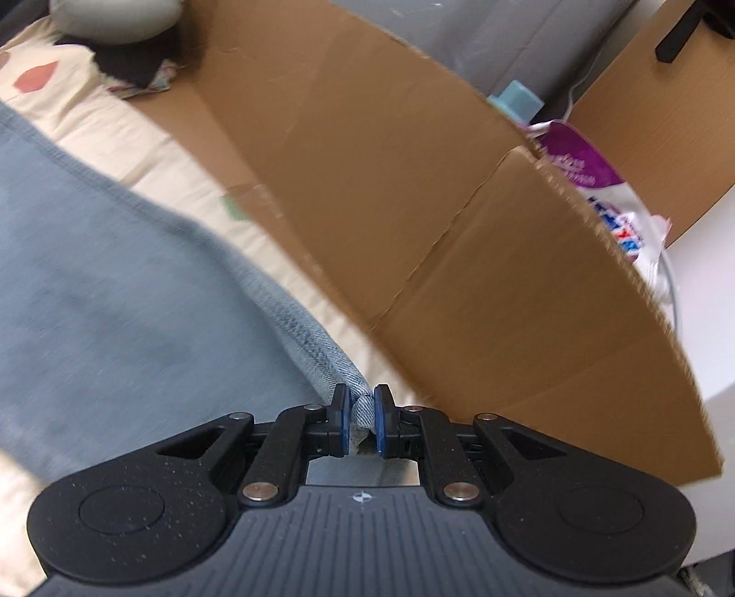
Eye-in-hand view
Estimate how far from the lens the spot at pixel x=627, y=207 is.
18.8 cm
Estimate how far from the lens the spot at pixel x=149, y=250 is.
23.2 cm
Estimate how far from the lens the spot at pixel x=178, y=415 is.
18.6 cm
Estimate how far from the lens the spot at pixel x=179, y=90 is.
39.4 cm
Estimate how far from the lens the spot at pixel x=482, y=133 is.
19.0 cm
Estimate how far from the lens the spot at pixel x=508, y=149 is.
18.2 cm
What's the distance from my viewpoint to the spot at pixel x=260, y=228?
32.1 cm
